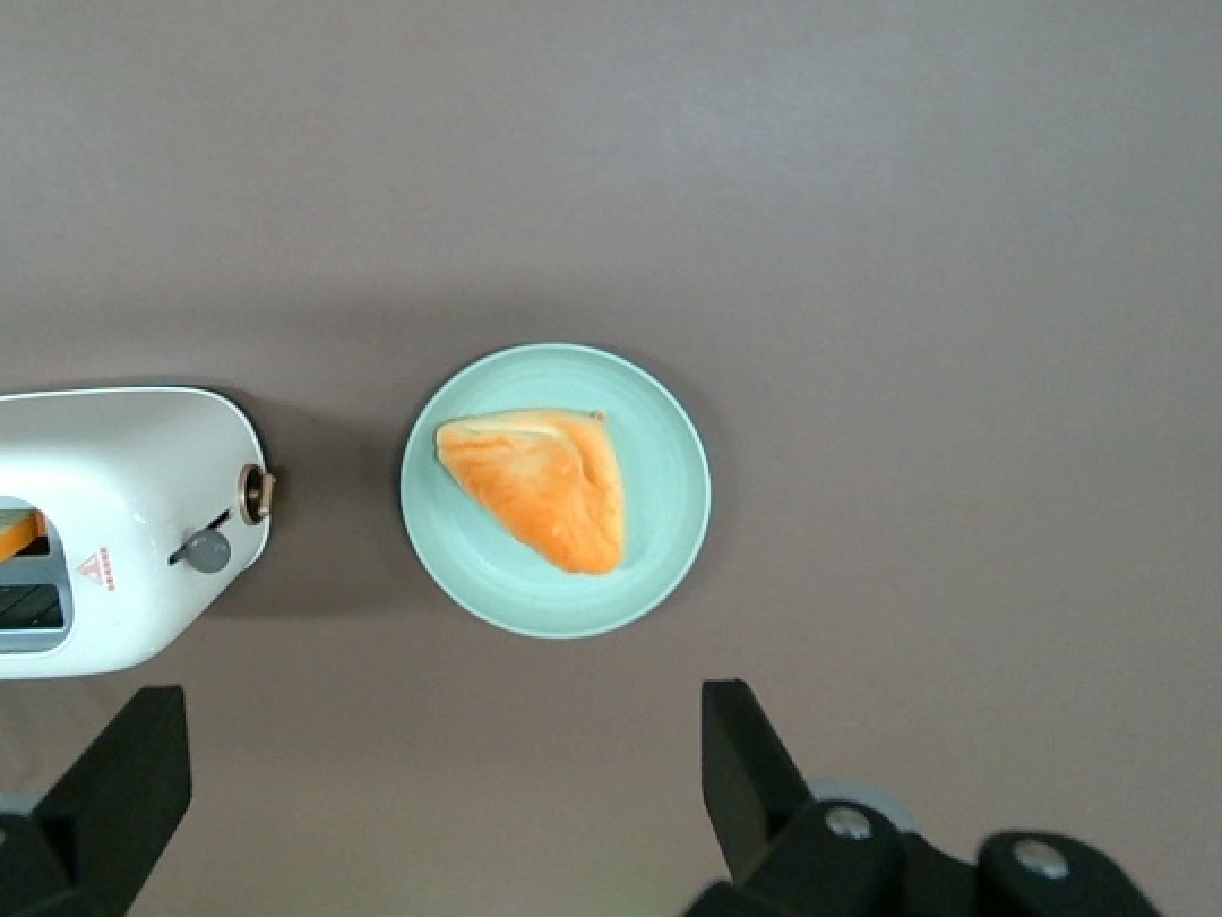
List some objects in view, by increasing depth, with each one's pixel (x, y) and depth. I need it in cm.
1. bread slice: [551, 478], 53.6 cm
2. light green plate: [465, 551], 59.4 cm

